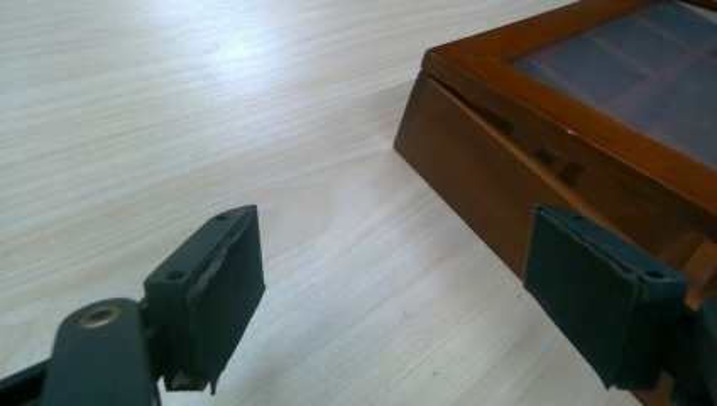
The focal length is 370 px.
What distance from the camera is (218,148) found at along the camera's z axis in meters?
0.189

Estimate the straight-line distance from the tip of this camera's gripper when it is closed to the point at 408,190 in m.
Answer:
0.085

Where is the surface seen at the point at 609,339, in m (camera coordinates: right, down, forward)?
(0.048, 0.026, 0.069)

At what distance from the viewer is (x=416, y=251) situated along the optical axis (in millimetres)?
175

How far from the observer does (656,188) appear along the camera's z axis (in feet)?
0.434

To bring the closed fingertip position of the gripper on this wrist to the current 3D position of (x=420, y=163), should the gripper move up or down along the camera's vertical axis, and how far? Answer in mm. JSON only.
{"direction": "up", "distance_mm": 29}

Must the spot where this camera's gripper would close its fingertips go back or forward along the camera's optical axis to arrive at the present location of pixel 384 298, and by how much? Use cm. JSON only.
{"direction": "forward", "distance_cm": 4.5}

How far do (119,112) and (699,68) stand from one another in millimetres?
327

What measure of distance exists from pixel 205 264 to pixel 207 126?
5.83 inches

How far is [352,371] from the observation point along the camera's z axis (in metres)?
0.140

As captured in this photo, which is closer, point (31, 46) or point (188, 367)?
point (188, 367)

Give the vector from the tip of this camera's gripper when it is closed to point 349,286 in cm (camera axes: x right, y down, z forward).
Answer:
(-1.4, 2.9, 4.5)

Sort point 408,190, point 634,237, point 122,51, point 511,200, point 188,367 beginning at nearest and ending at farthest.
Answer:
point 188,367 → point 634,237 → point 511,200 → point 408,190 → point 122,51

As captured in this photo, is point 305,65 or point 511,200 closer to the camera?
point 511,200

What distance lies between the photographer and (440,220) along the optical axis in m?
0.188

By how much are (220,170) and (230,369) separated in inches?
3.68

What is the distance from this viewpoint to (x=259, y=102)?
213mm

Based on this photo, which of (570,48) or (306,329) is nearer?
(306,329)

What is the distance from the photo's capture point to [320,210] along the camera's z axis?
7.02 inches

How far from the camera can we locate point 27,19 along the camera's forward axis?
219 mm

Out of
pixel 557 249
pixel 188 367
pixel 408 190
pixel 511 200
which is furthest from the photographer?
pixel 408 190

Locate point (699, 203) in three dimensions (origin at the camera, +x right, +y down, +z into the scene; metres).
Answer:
(0.118, 0.000, 0.126)

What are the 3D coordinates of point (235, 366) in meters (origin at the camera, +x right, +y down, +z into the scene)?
(-0.045, 0.060, 0.134)

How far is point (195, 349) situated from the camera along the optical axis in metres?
0.063

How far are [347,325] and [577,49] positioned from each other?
192 mm

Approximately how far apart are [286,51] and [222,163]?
0.343 feet
